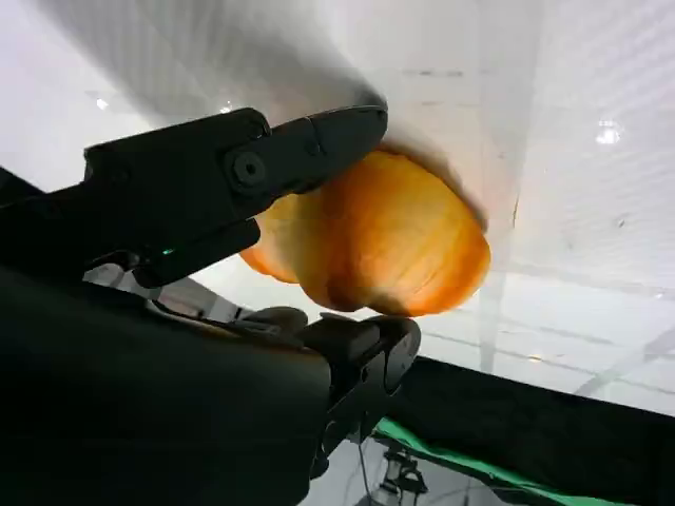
For this image, determine the depth of the spot at pixel <219, 89>. I need it in metres.
0.138
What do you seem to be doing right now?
I seem to be picking up or putting down a bread roll.
Give the 3D distance separating the spot at pixel <475, 342> and the bread at pixel <385, 237>. I need it in metres.
0.244
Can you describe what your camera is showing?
Two dark gripper fingers are on either side of a golden-brown bread roll on a shiny white surface, with a black and green edge and some blurry equipment beyond it.
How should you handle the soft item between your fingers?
Grip it gently, without squashing it.
Does the spot at pixel <574, 82> appear deeper in the image than the spot at pixel <169, 70>? Yes or no?
No.
Less than 0.05 m between the lens and the bread at pixel <385, 237>? Yes or no?
No.
